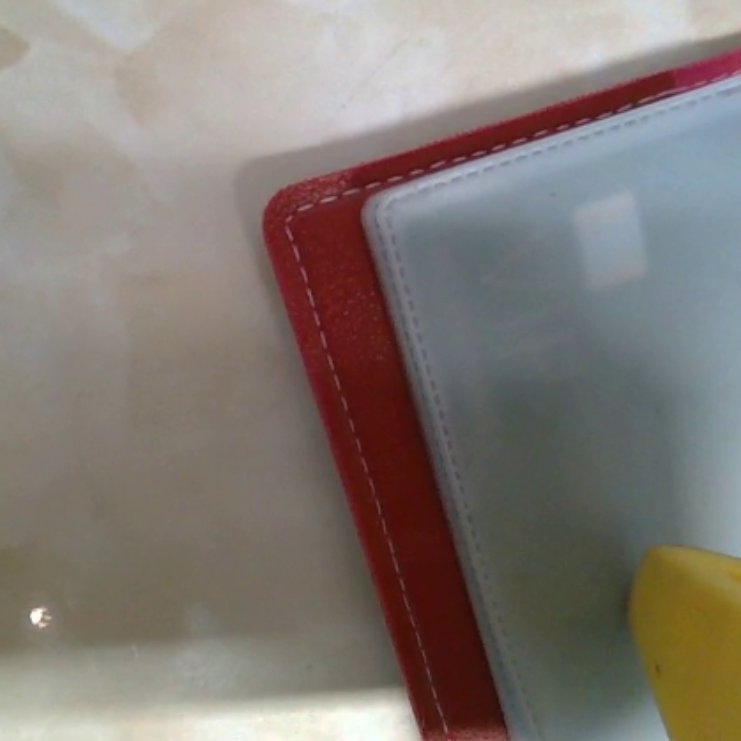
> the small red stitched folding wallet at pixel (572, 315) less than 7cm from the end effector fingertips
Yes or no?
Yes.
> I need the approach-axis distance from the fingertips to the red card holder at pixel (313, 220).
2.1cm.
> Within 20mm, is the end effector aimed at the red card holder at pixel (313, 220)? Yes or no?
No.
